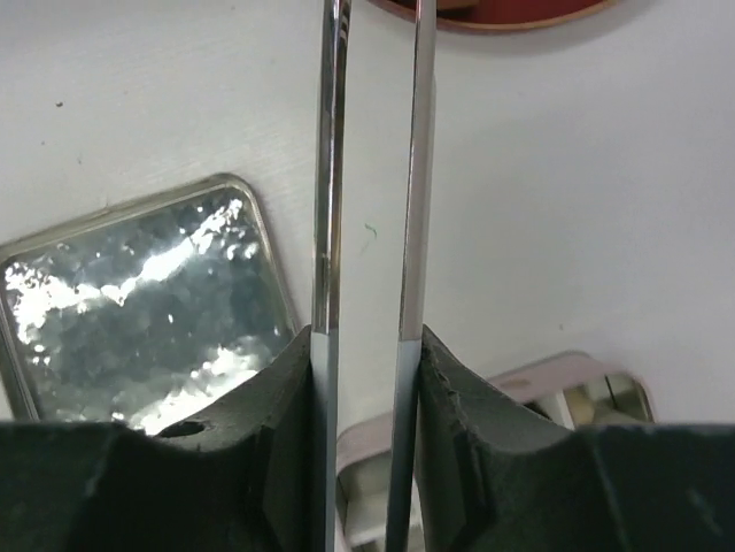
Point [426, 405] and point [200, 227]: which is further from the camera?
point [200, 227]
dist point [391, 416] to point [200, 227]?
170 mm
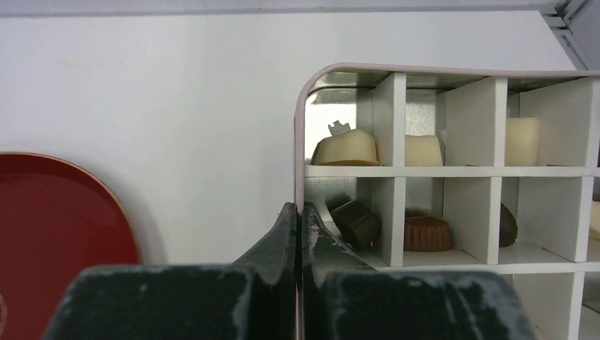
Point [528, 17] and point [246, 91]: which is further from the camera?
point [528, 17]
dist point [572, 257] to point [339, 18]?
392 mm
